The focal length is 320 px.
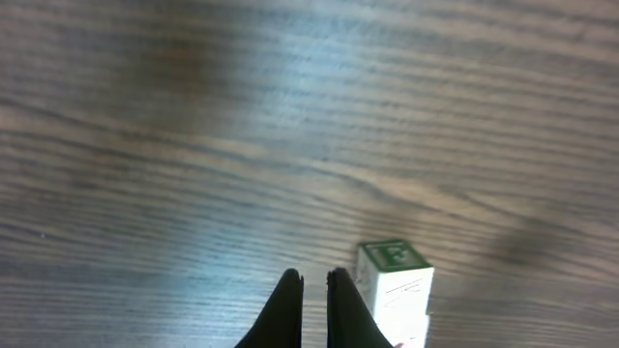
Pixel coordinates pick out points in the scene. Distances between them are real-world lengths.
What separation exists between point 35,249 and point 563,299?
339 millimetres

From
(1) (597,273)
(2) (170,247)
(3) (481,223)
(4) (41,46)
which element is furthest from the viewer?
(1) (597,273)

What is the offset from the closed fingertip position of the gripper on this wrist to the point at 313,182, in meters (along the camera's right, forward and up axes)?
(0.003, 0.066, 0.030)

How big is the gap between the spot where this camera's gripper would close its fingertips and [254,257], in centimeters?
7.7

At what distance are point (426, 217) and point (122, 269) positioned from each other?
0.164m

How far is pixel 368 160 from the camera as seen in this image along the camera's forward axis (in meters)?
0.165

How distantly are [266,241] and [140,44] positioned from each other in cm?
10.6

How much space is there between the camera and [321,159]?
158mm

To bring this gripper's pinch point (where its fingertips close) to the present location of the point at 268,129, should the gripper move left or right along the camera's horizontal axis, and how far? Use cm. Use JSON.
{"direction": "left", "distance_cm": 1.9}

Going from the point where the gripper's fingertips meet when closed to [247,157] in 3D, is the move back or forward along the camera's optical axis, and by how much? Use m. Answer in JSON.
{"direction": "forward", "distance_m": 0.054}

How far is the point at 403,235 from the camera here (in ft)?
0.607

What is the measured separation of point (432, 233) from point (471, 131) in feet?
0.208

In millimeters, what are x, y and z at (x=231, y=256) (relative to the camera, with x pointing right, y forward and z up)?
(-41, 163, -43)

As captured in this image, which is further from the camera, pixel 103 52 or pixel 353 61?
pixel 353 61

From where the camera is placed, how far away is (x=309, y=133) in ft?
0.502

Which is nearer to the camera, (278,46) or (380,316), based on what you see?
(278,46)

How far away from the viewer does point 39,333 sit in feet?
0.495

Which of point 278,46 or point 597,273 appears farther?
point 597,273

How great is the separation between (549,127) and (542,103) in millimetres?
17

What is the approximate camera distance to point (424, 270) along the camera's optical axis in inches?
6.19

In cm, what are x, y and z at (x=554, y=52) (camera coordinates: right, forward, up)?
(13.6, 17.2, 6.8)

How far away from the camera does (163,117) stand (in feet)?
0.444

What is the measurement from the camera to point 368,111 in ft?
0.514

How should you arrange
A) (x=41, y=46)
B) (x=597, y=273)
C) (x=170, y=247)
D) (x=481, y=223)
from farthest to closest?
(x=597, y=273) → (x=481, y=223) → (x=170, y=247) → (x=41, y=46)

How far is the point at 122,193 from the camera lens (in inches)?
5.54

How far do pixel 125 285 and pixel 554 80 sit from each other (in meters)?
0.257

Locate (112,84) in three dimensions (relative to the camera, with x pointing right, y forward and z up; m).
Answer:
(-0.081, 0.127, 0.037)
